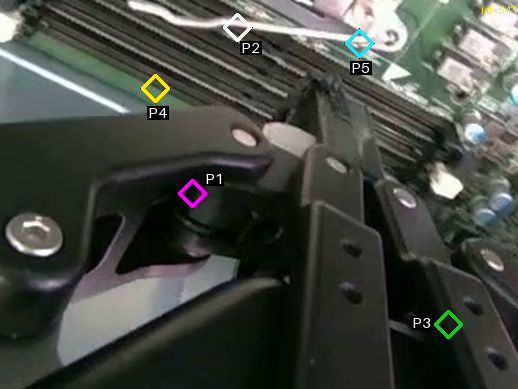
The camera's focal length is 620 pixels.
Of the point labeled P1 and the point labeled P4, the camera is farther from the point labeled P4.
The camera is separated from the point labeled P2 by 19.5 centimetres.
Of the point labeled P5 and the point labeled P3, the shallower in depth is the point labeled P3.
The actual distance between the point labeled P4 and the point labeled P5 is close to 7.0 centimetres.
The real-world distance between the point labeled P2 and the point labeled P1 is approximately 10.2 centimetres.
